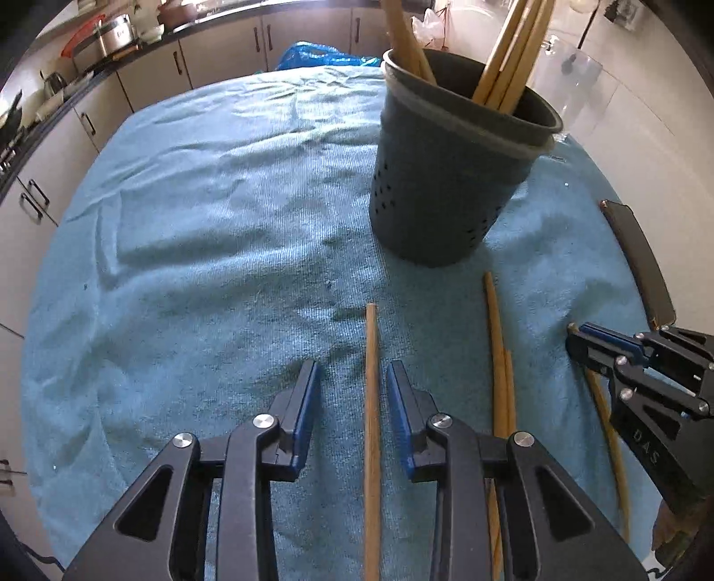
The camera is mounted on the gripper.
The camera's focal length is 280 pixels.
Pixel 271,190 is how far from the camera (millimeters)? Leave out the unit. 174
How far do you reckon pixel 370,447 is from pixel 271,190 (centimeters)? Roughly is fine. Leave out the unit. 17
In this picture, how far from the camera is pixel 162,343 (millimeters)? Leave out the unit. 126
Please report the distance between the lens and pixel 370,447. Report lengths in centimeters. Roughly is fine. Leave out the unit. 11
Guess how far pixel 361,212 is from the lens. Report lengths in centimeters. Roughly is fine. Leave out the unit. 17
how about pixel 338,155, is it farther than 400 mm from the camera No.
